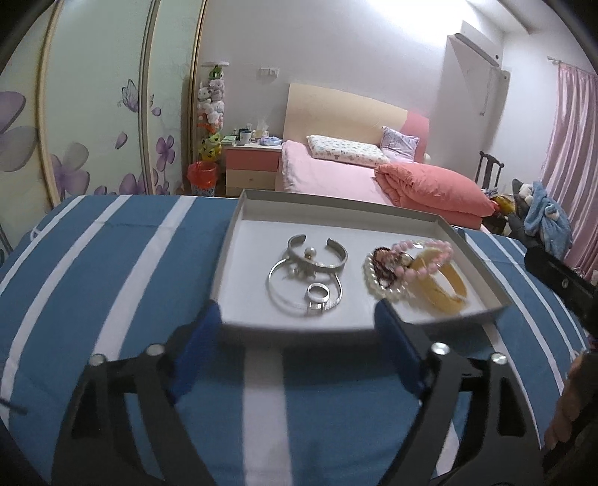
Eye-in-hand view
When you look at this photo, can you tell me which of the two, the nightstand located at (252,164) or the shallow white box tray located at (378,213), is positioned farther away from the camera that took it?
The nightstand
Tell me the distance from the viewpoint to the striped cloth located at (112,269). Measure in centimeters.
Around 18.8 centimeters
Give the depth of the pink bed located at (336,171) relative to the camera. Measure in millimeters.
Around 1482 millimeters
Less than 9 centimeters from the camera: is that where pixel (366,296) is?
Nope
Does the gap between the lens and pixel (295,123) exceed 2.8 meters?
Nope
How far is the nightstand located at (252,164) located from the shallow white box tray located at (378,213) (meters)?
Around 1.643 meters
